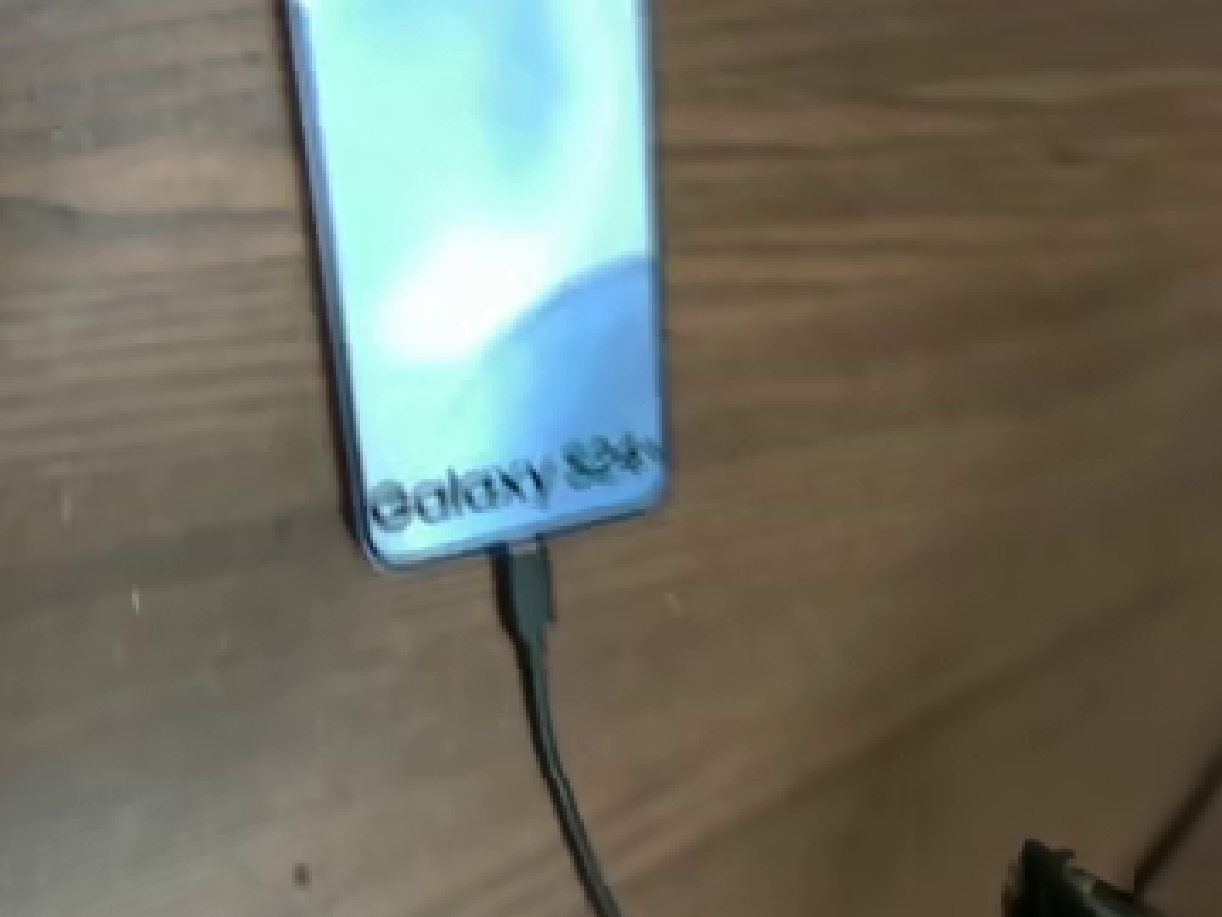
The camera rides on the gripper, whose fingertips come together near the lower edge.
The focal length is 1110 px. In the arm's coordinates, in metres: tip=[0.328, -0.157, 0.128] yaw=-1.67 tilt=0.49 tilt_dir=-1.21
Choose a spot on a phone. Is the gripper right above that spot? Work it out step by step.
Phone: at (463, 8)
Where the gripper would land: (173, 534)
Error right in the image: about 0.057 m
Error up in the image: about 0.100 m
Image right, in the arm's axes = (cos(yaw), sin(yaw)) = (cos(-1.67), sin(-1.67)) = (-0.099, -0.995)
Image up, in the arm's axes = (-sin(yaw), cos(yaw)) = (0.995, -0.099)
Move = error right * image right + error up * image up = 0.057 * (-0.099, -0.995) + 0.100 * (0.995, -0.099) = (0.094, -0.067) m
Target = tip + move = (0.328, -0.157) + (0.094, -0.067) = (0.422, -0.224) m
Length of the move = sqrt(0.094^2 + (-0.067)^2) = 0.115 m
Lined up (within 0.02 m)? 0.115 >= 0.02, so no
